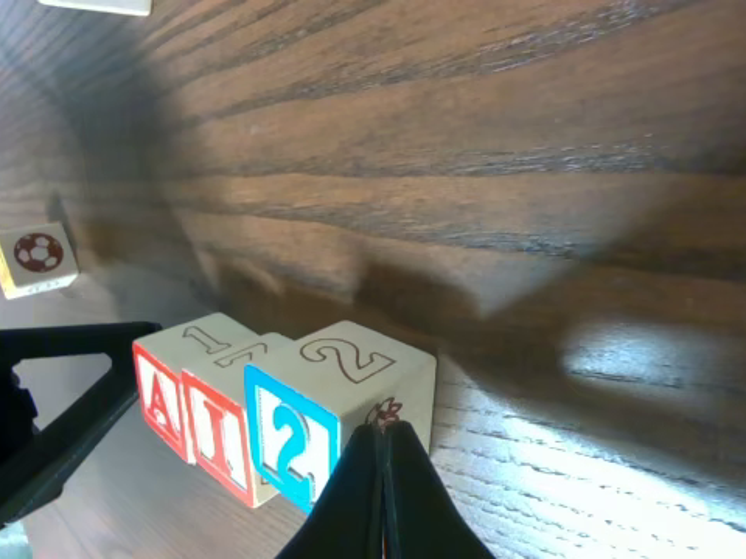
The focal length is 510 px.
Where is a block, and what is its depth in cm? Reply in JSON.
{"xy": [344, 379], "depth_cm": 10.1}
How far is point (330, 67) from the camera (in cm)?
11.1
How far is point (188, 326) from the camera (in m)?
0.158
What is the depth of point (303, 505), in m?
0.103
